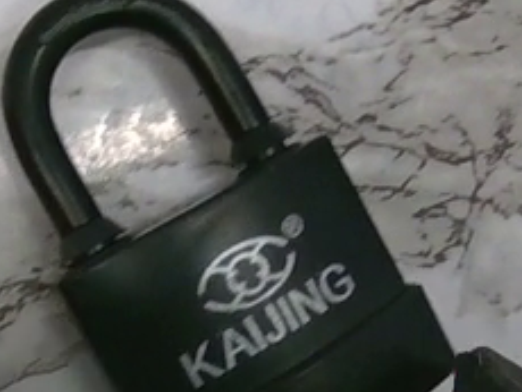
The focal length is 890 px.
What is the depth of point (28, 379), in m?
0.16
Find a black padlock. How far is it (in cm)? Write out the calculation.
Pixel: (259, 334)
Edges: (72, 306), (333, 146)
Apparent size = sqrt((333 - 72)**2 + (306 - 146)**2) = 306 px
Real size ~ 5.2 cm
Depth = focal length * real size / apparent size = 890 * 5.2 / 306 = 15.1 cm
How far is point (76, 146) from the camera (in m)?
0.16
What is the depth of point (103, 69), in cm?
16.1
